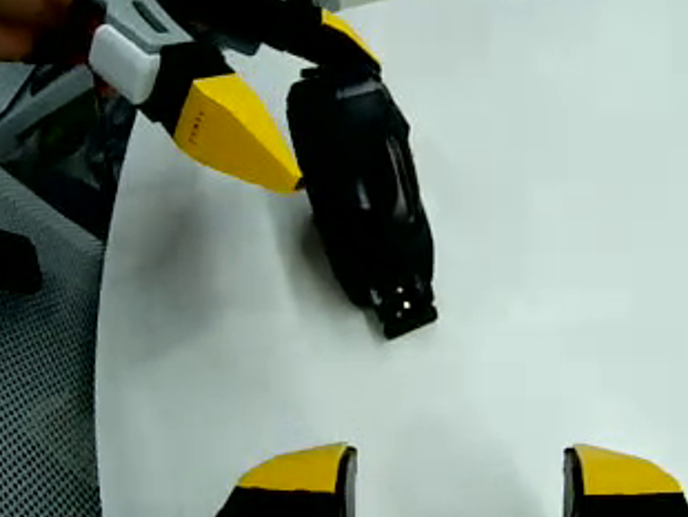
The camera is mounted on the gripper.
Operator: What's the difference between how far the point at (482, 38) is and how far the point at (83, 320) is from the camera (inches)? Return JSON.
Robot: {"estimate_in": 3.8}
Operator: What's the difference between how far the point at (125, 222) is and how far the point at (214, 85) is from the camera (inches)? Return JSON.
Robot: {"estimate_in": 6.0}
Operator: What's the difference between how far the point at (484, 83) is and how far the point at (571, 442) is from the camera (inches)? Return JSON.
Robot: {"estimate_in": 6.6}
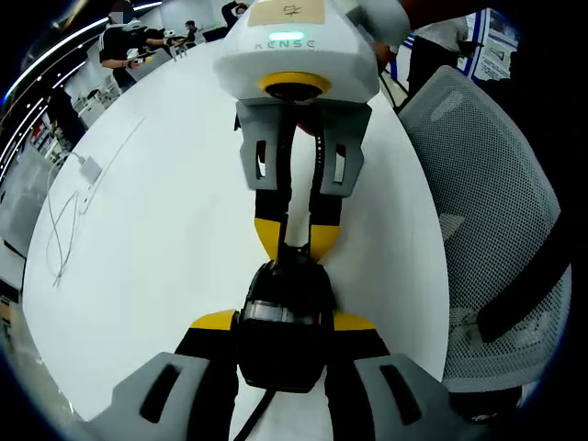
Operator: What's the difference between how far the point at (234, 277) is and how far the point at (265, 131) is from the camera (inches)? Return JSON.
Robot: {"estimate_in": 1.8}
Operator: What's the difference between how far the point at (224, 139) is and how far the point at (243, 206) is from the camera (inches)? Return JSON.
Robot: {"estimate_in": 2.2}
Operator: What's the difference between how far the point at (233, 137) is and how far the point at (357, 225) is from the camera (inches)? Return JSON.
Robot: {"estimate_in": 2.7}
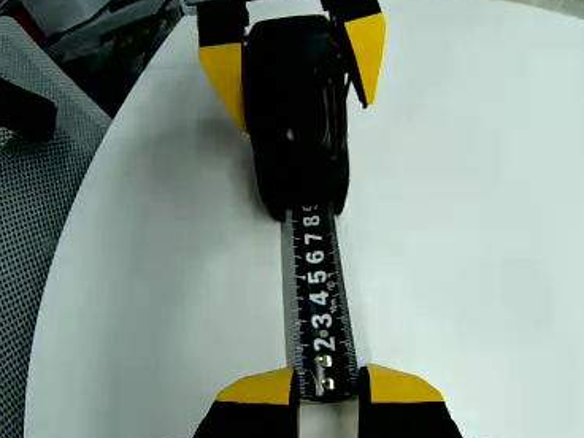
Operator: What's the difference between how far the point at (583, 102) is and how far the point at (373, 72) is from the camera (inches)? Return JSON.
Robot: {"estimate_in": 2.2}
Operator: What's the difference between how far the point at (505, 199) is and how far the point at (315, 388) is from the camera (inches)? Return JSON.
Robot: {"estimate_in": 2.0}
